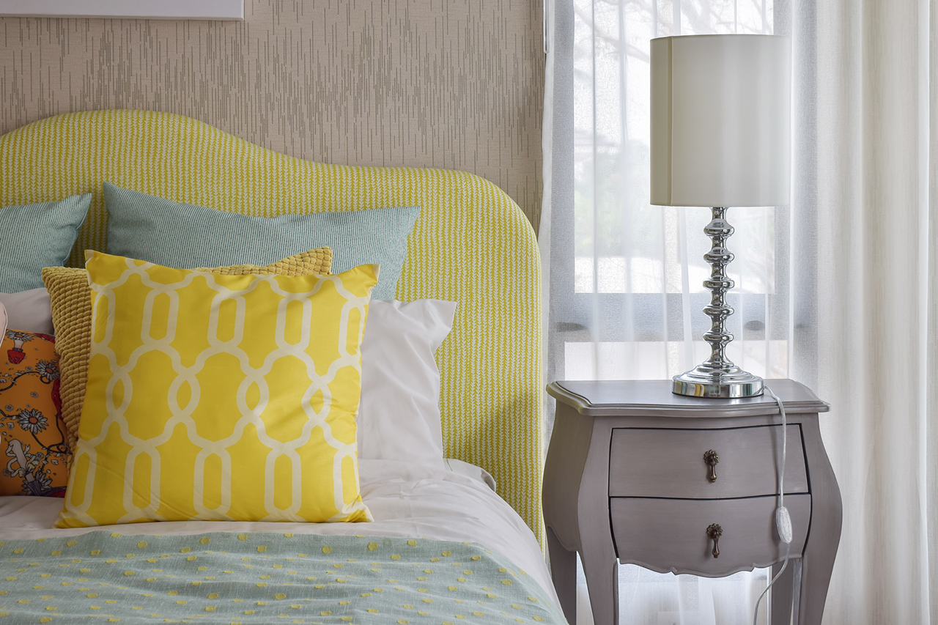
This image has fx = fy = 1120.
<question>The teal blue pillow near <256, 236> vs the yellow patterned throw pillow near <220, 396>, which is nearer the lens?</question>
<answer>the yellow patterned throw pillow</answer>
<question>Which is further off, the mustard knitted pillow near <79, 318> or the surface at <71, 80>?</question>
<answer>the surface at <71, 80></answer>
<question>Depth to the table lamp, please. Roughly is fine.</question>
<answer>1.9 meters</answer>
<question>Find the distance between the lamp base plate and the camera. Roughly is fine.</question>
<answer>2.0 meters</answer>
<question>Given the white pillow near <402, 382> and the surface at <667, 324>, return the one closer to the camera.</question>
<answer>the white pillow near <402, 382></answer>
